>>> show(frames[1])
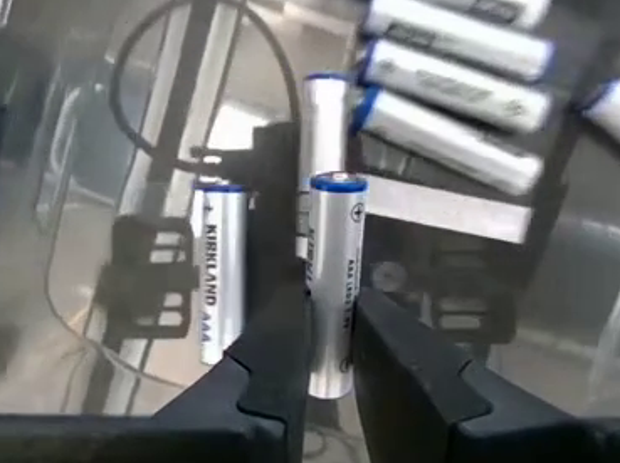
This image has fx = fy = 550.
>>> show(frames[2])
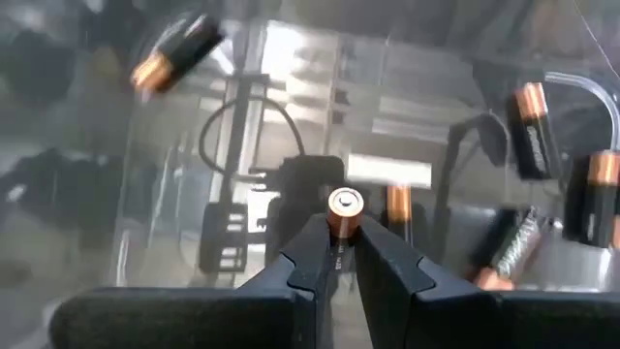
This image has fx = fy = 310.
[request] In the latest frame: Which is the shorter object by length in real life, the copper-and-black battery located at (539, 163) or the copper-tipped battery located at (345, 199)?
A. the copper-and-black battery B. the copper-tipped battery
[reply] B
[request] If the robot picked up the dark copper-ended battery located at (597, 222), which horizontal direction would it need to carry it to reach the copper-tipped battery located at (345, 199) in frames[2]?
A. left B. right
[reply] A
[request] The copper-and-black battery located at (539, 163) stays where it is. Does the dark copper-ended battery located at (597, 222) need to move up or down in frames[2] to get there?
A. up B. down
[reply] A
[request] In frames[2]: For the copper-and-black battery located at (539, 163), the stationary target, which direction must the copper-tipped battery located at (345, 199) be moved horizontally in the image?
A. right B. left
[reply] A
